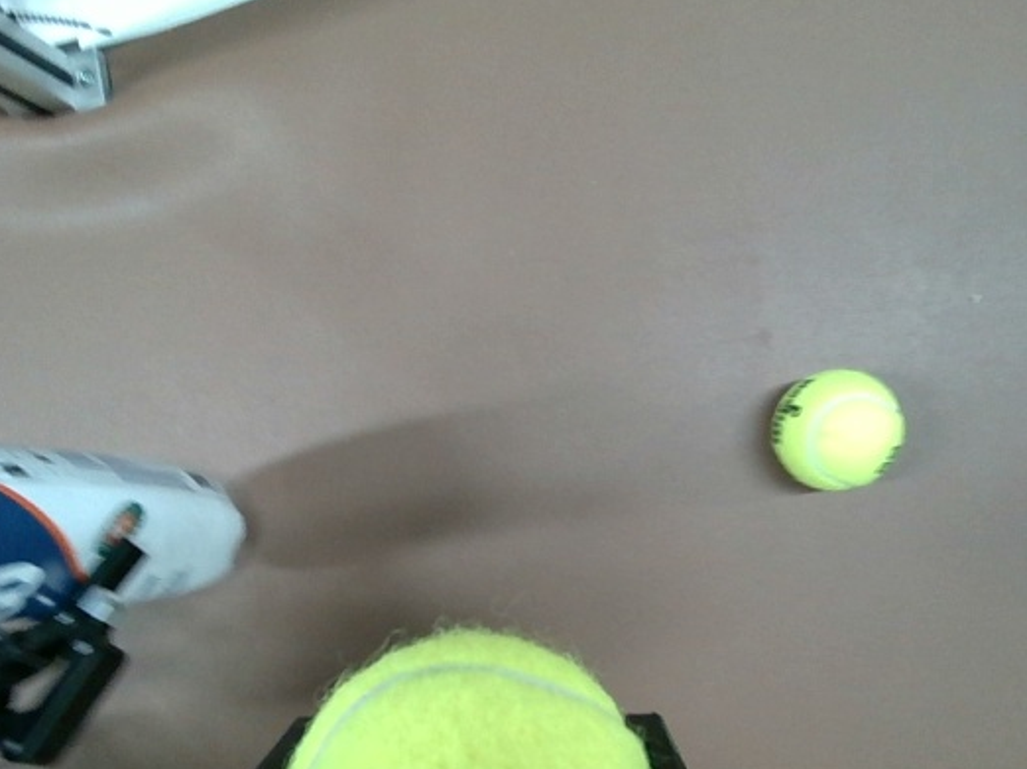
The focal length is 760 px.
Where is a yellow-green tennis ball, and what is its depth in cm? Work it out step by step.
Pixel: (835, 419)
Edge pixels: (772, 430), (904, 430)
Size in the image = 904 − 772 = 132 px
Physical size ≈ 6.8 cm
Distance = focal length × physical size ÷ size in the image = 760 × 6.8 ÷ 132 = 39.2 cm
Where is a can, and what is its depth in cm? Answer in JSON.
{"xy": [4, 532], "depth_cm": 27.6}
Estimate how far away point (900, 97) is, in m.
0.440
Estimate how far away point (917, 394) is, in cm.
45.2
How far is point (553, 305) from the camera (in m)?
0.478
